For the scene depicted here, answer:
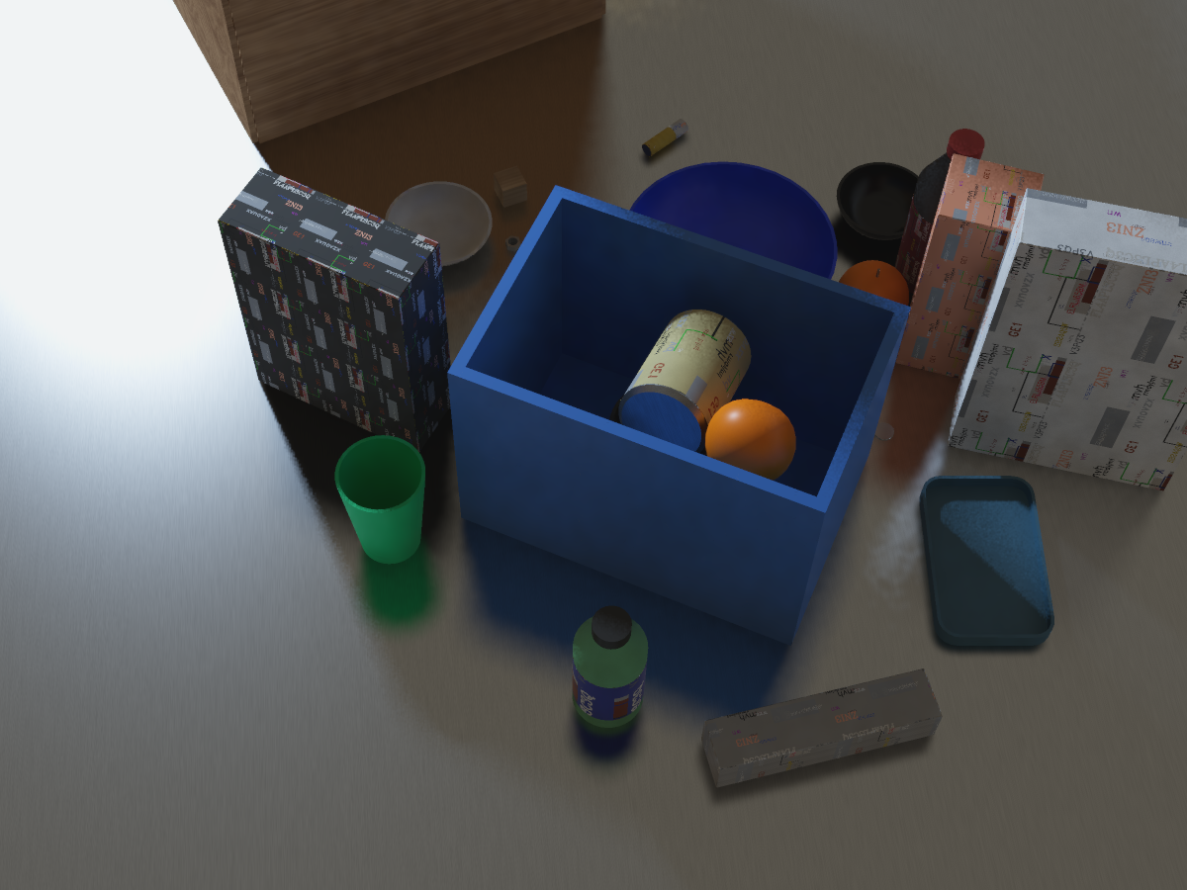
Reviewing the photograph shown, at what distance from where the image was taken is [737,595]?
1414 millimetres

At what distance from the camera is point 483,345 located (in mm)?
1345

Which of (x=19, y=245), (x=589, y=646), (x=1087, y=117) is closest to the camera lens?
(x=589, y=646)

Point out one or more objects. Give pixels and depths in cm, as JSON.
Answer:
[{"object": "bowl", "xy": [444, 218], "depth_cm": 167.3}, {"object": "can", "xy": [686, 379], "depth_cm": 134.1}]

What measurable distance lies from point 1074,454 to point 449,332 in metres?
0.565

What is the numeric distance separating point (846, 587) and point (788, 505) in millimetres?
228

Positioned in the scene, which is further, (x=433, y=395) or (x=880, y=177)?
(x=880, y=177)

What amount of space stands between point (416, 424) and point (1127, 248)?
1.952ft

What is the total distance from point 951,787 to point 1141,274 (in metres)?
0.423

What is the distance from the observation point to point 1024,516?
151.1cm

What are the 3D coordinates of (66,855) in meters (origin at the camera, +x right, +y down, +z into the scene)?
(-0.402, 0.314, 1.342)

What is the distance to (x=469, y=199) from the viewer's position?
5.476 feet

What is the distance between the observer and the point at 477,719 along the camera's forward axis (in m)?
1.407

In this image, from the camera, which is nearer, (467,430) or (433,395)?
(467,430)

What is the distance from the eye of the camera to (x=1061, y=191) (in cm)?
170.8

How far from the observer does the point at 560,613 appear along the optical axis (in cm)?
145.8

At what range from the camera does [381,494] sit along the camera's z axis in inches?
58.25

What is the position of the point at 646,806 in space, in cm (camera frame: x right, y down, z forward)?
(4.1, 28.2, 137.0)
